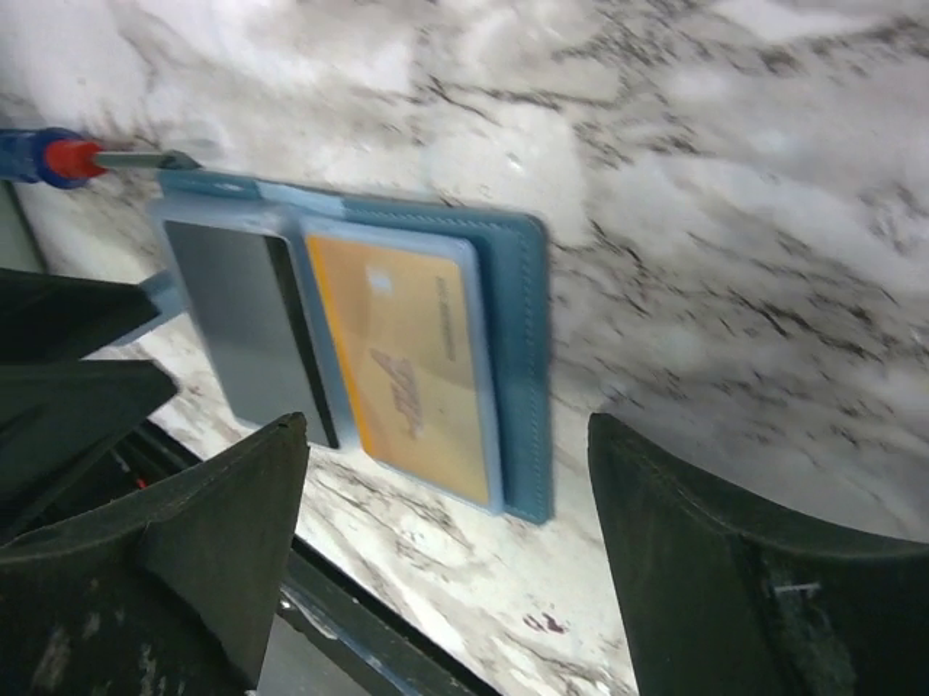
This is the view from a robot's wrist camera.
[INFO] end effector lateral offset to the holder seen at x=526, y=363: Right: 2.1 cm.
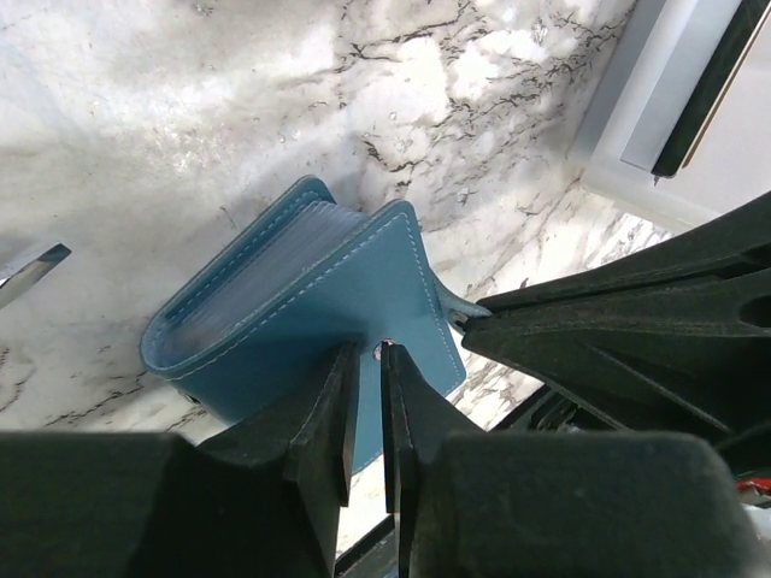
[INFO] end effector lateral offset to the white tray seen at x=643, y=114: Right: 11.7 cm.
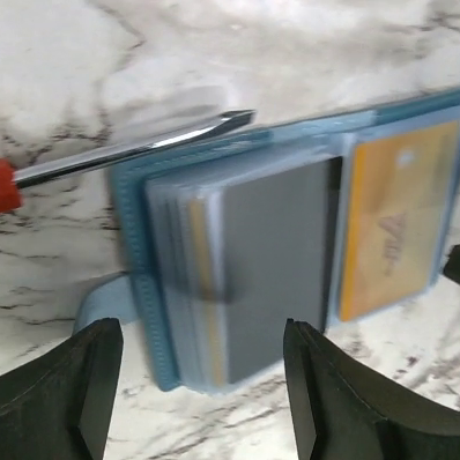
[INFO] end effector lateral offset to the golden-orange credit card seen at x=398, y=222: Right: 8.3 cm.
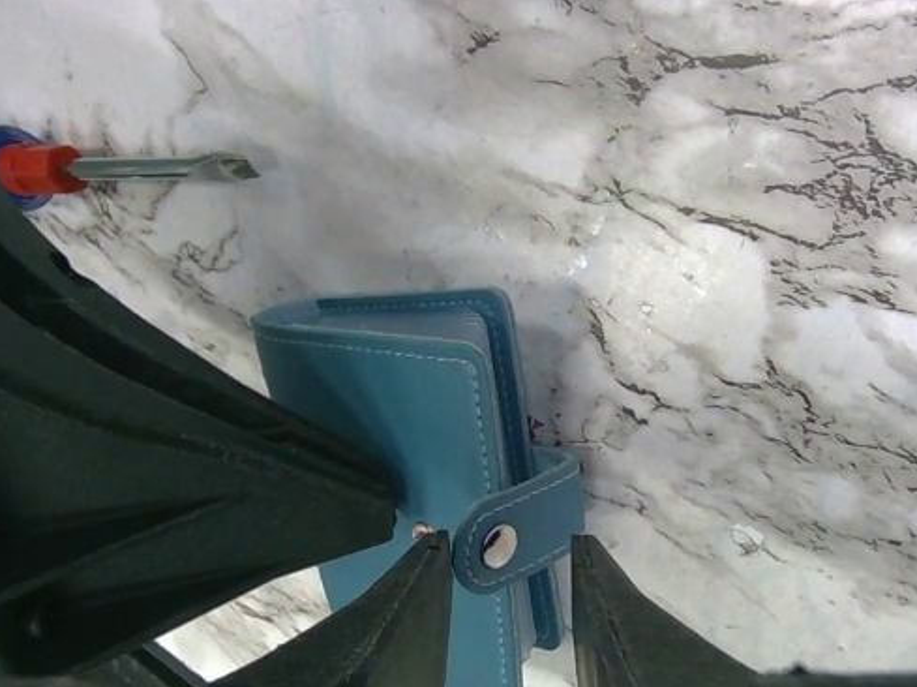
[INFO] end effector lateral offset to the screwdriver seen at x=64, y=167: Left: 12.7 cm.
